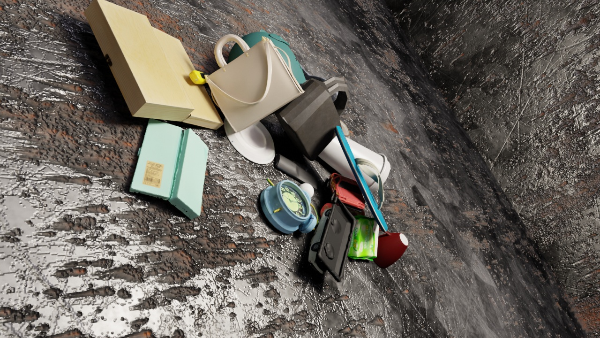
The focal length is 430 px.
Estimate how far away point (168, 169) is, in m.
0.780
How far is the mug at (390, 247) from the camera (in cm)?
116.3
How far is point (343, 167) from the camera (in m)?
1.188
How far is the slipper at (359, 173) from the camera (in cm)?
109.7
